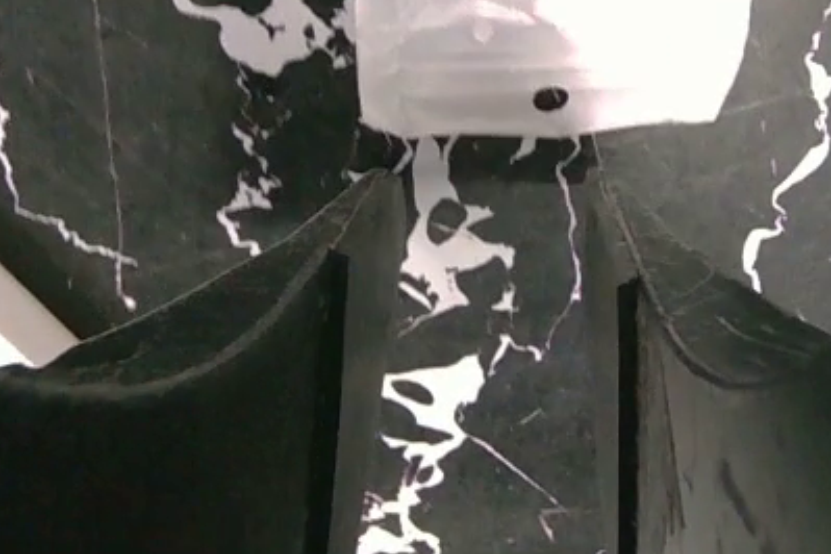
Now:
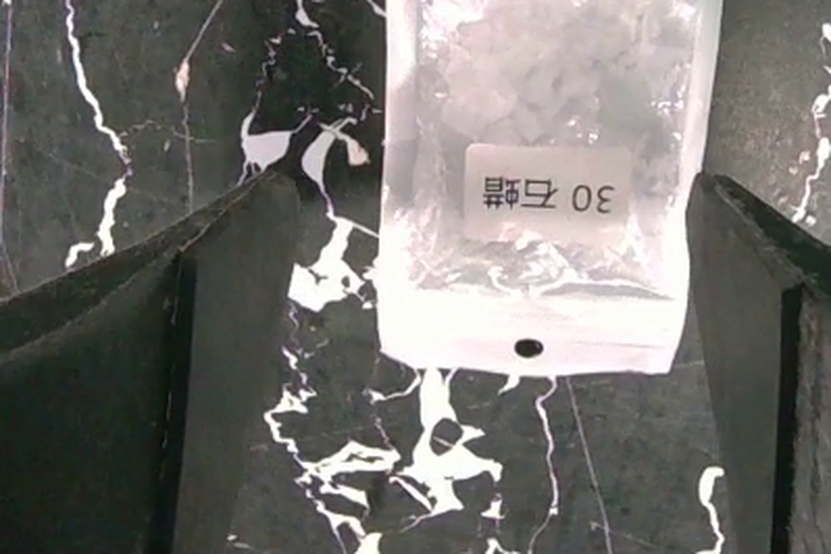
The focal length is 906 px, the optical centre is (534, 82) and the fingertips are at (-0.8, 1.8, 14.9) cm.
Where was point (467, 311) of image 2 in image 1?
[472, 58]
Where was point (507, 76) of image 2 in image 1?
out of view
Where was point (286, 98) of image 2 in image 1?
out of view
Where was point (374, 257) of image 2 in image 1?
out of view
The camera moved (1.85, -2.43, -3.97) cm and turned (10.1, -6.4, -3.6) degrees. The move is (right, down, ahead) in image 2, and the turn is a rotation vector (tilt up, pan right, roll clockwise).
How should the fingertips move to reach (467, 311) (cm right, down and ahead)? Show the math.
Match in image 1: (472, 58)
Lens distortion: small
With the camera's turn undone = (472, 58) rotated by (-10.1, 6.4, 3.6) degrees = (570, 218)
Shift in x = 570 − 467 = 103 px
Pixels from centre = 570 − 534 = 36 px
Depth = (focal length × move right − pixels from centre × move ahead) ÷ shift = (906 × 1.85 − 36 × (-3.97)) ÷ 103 = (1676.1 − (-142.92)) ÷ 103 = 1819.02 ÷ 103 = 17.7 cm
Right of the camera = (x − centre x) × depth ÷ focal length = (467 − 534) × 17.7 ÷ 906 = -1.3 cm
Down from the camera = (y − centre y) × depth ÷ focal length = (311 − 82) × 17.7 ÷ 906 = 4.5 cm
From the fingertips = (right, down, depth) − fingertips = (-1.3, 4.5, 17.7) − (-0.8, 1.8, 14.9) = (-0.5, 2.7, 2.8) cm
Between the fingers? no
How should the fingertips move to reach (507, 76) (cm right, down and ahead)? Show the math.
Match in image 1: out of view, so can't triangulate
Depth by eye ≈ 16.2 cm
Right of the camera = (x − centre x) × depth ÷ focal length = (507 − 534) × 16.2 ÷ 906 = -0.5 cm
Down from the camera = (y − centre y) × depth ÷ focal length = (76 − 82) × 16.2 ÷ 906 = -0.1 cm
From the fingertips = (right, down, depth) − fingertips = (-0.5, -0.1, 16.2) − (-0.8, 1.8, 14.9) = (0.3, -1.9, 1.3) cm
Between the fingers? no
